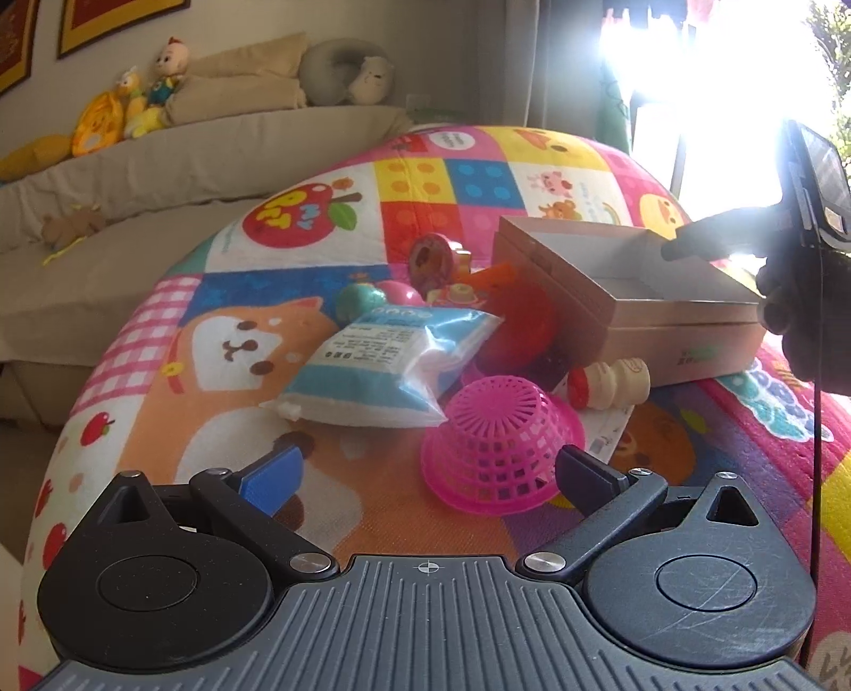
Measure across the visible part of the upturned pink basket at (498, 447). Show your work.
Real size: about 6.6 cm
Edges: (463, 512), (536, 386)
Size in the image = sqrt((536 - 463)^2 + (512 - 386)^2) = 146 px
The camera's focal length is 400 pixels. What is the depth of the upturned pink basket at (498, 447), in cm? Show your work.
Distance from the camera = focal length * real size / size in the image = 400 * 6.6 / 146 = 18.1 cm
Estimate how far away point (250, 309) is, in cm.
32.3
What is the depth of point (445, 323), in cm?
21.9
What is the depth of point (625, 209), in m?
0.555
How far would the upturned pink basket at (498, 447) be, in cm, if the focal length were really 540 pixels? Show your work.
Distance from the camera = focal length * real size / size in the image = 540 * 6.6 / 146 = 24.4 cm
